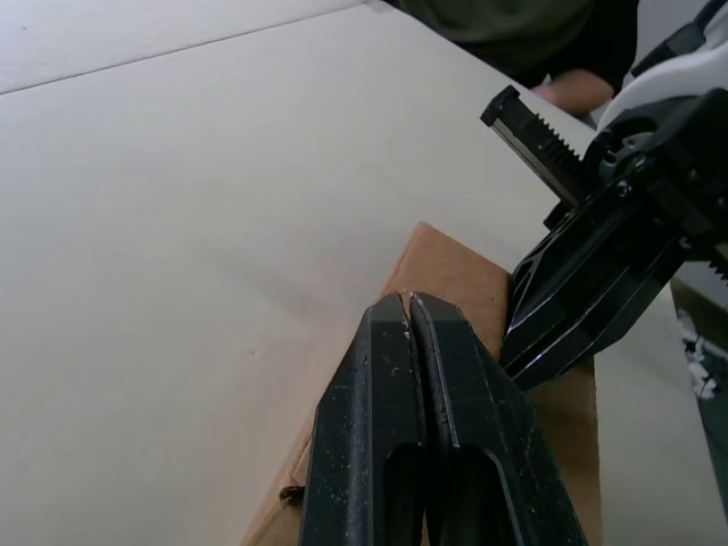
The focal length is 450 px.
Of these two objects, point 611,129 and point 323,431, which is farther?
point 611,129

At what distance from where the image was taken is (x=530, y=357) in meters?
0.112

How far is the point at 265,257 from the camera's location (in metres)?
0.205

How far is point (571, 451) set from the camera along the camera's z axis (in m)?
0.101

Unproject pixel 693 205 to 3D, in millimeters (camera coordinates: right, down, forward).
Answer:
(88, -18, 118)

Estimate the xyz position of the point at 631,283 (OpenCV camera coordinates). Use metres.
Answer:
(0.072, 0.003, 0.120)

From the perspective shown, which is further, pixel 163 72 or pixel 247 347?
pixel 163 72

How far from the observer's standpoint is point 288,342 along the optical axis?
0.591ft

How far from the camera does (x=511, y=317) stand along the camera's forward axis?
0.119 m

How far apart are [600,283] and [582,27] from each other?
0.905 meters

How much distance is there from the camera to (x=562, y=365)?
0.363 ft

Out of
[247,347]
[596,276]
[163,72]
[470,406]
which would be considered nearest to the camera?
[470,406]

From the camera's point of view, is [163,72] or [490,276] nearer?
[490,276]

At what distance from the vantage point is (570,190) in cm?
14.3

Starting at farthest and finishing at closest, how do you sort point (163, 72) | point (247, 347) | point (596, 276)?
1. point (163, 72)
2. point (247, 347)
3. point (596, 276)

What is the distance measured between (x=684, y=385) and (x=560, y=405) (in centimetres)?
21.0

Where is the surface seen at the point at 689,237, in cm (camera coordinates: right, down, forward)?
(9.1, -1.0, 12.5)

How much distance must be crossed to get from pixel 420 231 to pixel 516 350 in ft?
0.160

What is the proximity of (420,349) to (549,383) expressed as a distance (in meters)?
0.057

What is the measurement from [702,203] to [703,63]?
38 mm

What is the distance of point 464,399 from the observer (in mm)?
61

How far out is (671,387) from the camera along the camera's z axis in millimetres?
255
